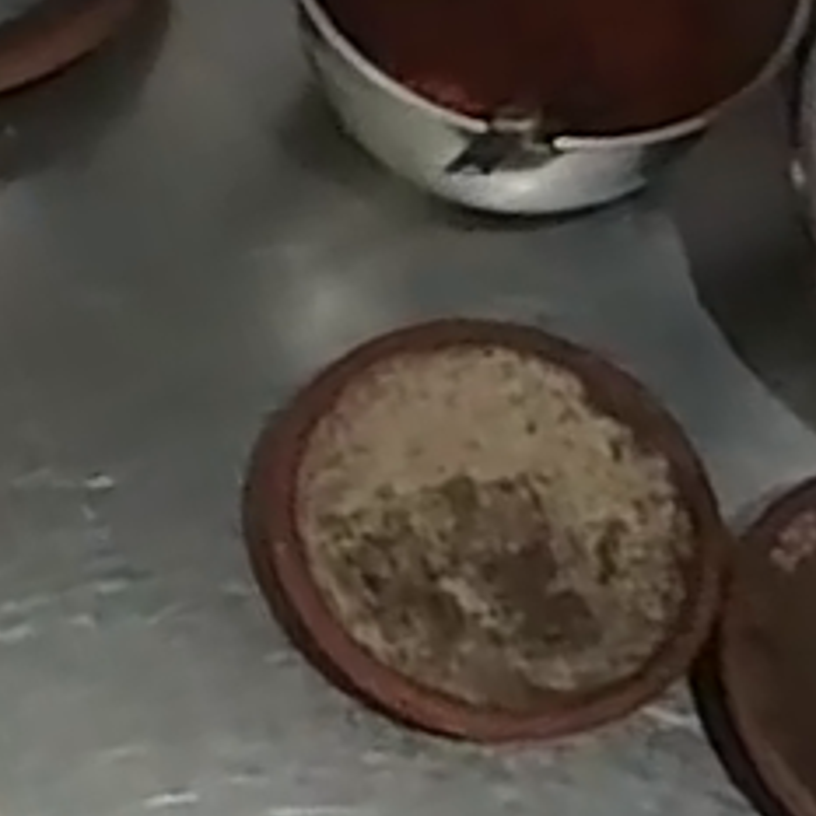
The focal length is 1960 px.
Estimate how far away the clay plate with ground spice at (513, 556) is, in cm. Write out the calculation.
Endpoints: (240, 522), (724, 522)
Physical span ≈ 18.2 cm
Span in pixels = 724 - 240 = 484 px
Distance = focal length × physical span / span in pixels = 1960 × 18.2 / 484 = 73.7 cm
